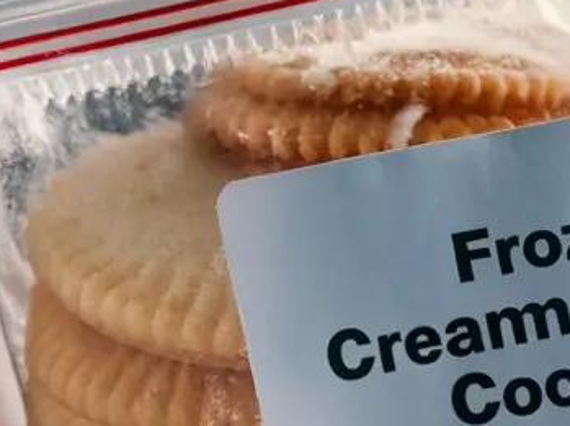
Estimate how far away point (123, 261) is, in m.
0.525
